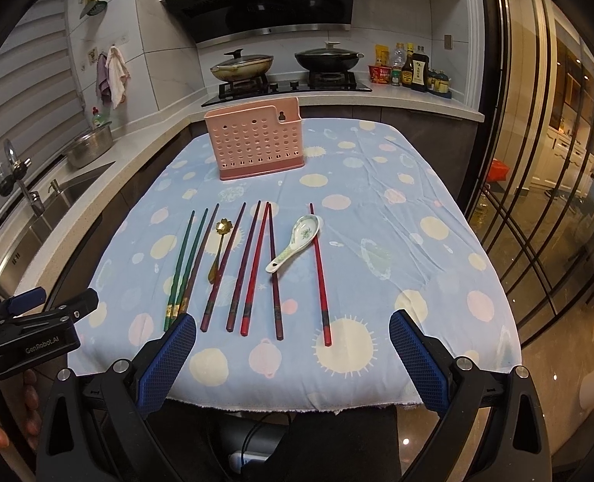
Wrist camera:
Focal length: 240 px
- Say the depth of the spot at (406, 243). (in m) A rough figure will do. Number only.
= 0.32
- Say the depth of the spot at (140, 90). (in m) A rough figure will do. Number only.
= 0.73
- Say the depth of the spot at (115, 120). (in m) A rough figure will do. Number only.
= 0.81
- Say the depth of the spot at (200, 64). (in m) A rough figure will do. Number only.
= 1.11
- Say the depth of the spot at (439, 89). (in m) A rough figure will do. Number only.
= 0.90
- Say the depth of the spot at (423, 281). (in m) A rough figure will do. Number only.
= 0.28
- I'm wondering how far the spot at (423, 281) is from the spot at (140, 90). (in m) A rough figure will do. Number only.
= 1.21
